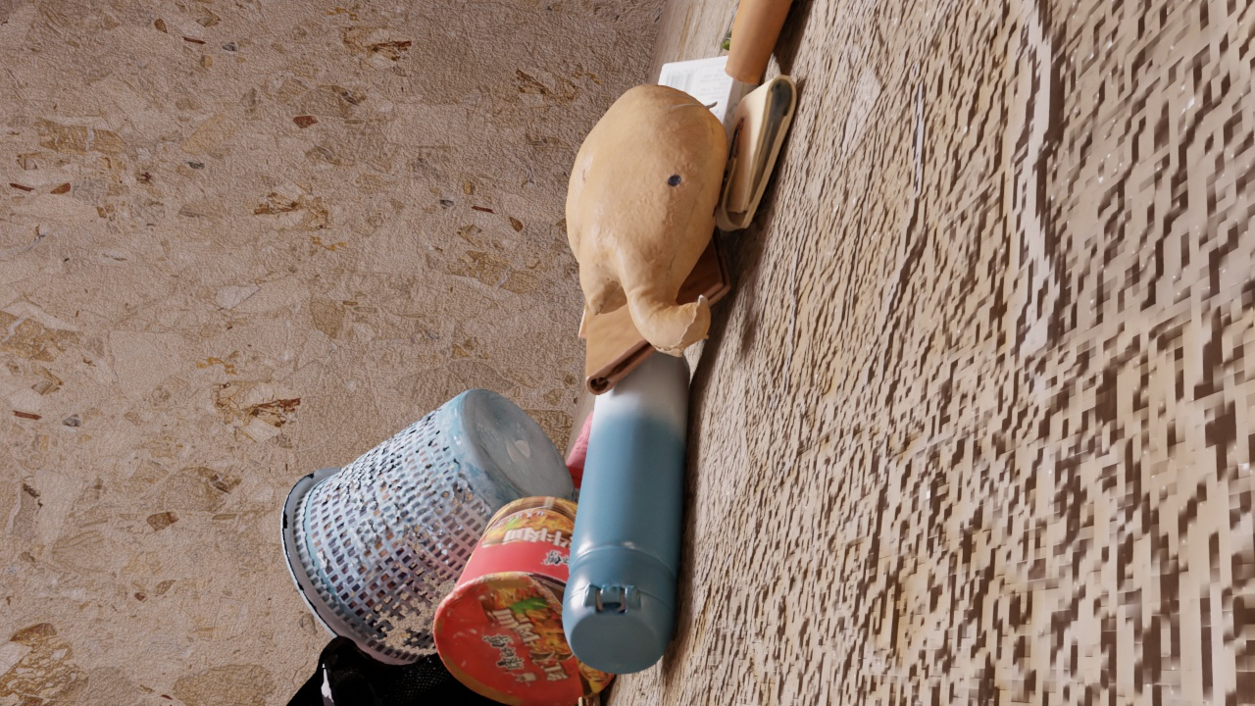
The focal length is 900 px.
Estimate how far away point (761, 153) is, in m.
0.53
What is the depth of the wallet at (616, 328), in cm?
58.5
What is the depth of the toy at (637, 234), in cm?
54.2
